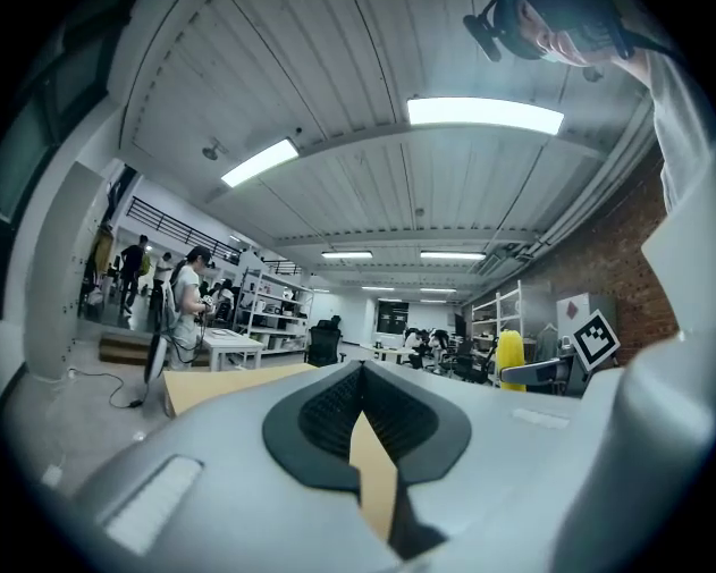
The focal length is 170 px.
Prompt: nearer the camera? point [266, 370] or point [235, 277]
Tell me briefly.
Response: That's point [266, 370].

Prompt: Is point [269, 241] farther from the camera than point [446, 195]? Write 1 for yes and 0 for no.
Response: 1

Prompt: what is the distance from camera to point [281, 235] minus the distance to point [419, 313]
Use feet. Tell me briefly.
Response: I'd say -5.9 ft.

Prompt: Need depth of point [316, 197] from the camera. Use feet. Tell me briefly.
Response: 7.7 ft from the camera.

